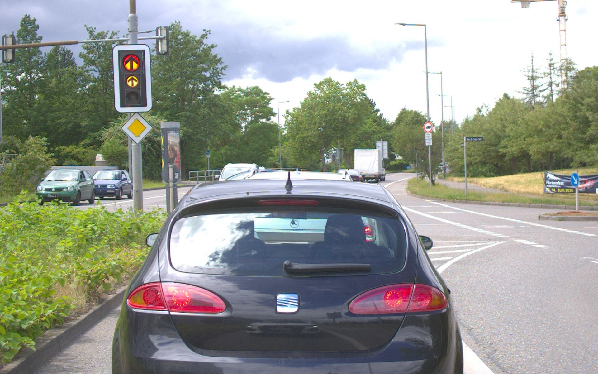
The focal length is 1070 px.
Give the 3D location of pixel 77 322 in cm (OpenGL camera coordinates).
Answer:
(-196, -124, -955)

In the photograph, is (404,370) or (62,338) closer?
(404,370)

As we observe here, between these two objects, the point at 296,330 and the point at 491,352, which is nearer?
the point at 296,330

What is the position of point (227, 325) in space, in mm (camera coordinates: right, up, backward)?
(-314, -643, -4843)

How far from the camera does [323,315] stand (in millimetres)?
4836

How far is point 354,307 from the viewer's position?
4.81m

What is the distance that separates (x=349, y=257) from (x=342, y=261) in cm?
4

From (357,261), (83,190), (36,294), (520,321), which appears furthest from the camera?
(83,190)

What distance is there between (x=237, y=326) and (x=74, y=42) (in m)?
32.8

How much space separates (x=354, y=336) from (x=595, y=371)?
4023 millimetres

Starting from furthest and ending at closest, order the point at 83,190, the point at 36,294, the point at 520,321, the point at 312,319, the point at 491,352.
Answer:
the point at 83,190
the point at 520,321
the point at 491,352
the point at 36,294
the point at 312,319

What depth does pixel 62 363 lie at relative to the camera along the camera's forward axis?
8.26 metres

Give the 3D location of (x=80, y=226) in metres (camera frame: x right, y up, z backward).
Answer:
(-3.21, -0.64, -15.79)

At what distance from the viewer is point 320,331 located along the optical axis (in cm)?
474

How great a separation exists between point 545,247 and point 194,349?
16.8m

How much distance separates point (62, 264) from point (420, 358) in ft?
23.4

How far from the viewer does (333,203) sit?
5.38m

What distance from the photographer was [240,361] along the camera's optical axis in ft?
15.7

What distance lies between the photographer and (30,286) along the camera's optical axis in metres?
9.24

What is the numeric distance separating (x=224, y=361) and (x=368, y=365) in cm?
65

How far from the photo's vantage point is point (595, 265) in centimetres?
1703

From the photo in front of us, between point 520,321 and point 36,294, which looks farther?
point 520,321

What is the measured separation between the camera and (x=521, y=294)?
43.6 feet
